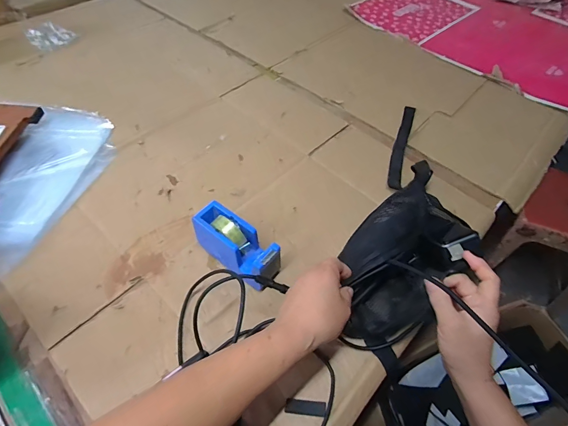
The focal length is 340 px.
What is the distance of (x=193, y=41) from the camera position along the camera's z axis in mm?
921

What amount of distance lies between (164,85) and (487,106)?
759 millimetres

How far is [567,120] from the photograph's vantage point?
72.6cm

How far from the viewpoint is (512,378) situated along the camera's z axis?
3.059 ft

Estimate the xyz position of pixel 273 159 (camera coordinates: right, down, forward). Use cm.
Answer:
(-1.9, -10.3, 65.8)

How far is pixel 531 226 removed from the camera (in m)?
0.889

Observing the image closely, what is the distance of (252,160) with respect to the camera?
2.158 feet

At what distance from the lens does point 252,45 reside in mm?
929

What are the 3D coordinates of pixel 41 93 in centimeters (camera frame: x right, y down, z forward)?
(-52.3, -25.9, 77.9)

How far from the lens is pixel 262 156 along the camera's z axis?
66.4 cm

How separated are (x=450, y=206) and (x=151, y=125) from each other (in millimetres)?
604

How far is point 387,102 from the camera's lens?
2.535ft

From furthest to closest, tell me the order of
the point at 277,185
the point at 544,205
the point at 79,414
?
the point at 544,205 → the point at 277,185 → the point at 79,414

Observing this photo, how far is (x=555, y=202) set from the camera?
0.981m

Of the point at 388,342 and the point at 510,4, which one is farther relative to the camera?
the point at 510,4

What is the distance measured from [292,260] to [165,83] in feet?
1.777

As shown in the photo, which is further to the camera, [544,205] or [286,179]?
[544,205]

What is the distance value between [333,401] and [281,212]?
11.79 inches

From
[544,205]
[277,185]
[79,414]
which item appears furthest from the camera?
[544,205]

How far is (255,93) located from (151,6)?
1.780 ft

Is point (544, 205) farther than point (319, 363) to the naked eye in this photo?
Yes

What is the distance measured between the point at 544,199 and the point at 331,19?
846 millimetres

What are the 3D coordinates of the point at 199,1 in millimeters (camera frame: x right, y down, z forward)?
(-255, -648, 1064)
